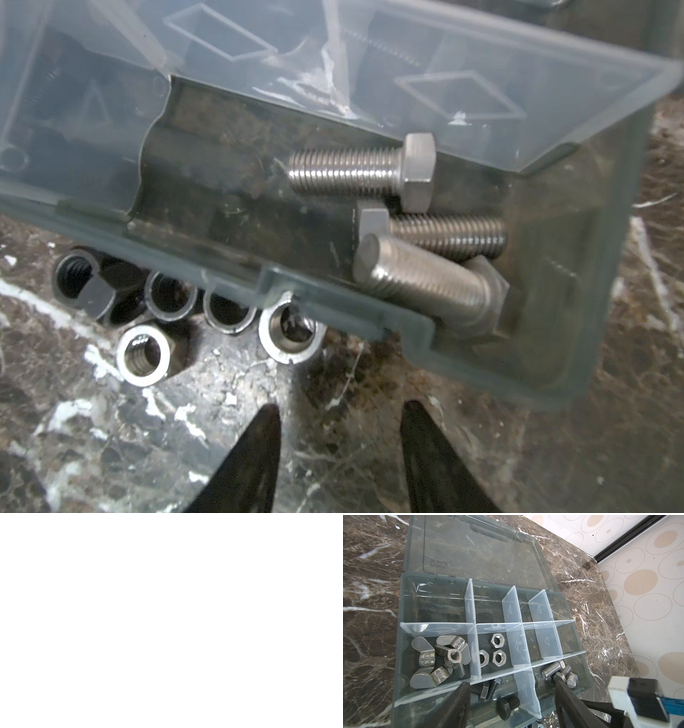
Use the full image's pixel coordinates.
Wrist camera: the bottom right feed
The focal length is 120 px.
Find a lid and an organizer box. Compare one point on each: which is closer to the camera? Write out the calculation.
Lid: at (472, 551), depth ≈ 25.6 cm
Organizer box: at (398, 655), depth ≈ 11.7 cm
Compare the depths: 11.7 < 25.6
Closer to the camera: organizer box
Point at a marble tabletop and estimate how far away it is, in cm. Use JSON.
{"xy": [370, 607], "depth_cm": 15.3}
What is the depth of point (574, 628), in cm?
26.9
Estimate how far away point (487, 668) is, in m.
0.196
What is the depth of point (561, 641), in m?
0.290
